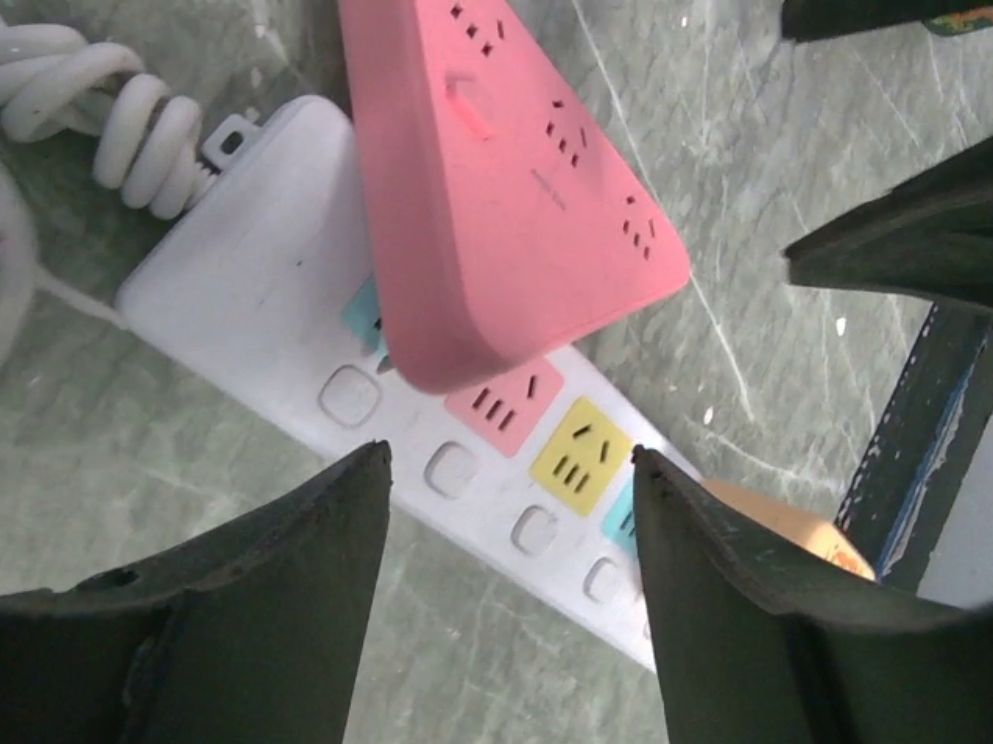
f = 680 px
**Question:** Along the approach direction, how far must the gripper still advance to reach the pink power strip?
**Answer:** ~61 millimetres

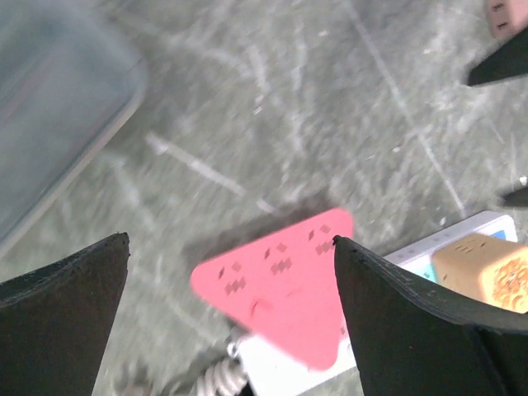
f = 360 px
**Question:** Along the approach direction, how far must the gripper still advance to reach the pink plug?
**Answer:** ~273 millimetres

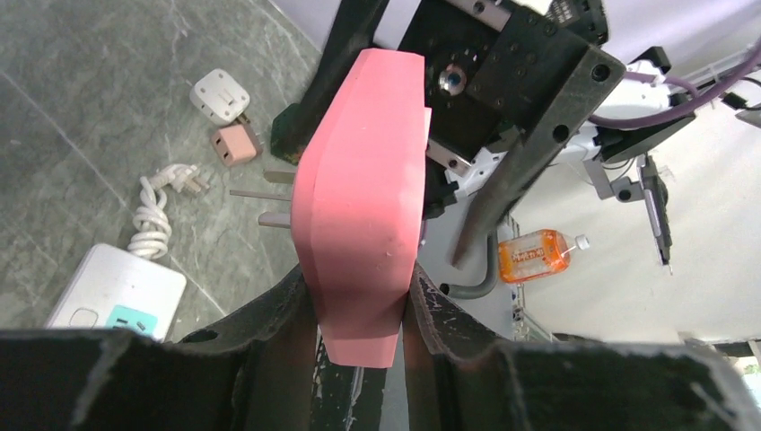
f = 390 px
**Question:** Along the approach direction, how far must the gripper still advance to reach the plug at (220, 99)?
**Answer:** ~324 millimetres

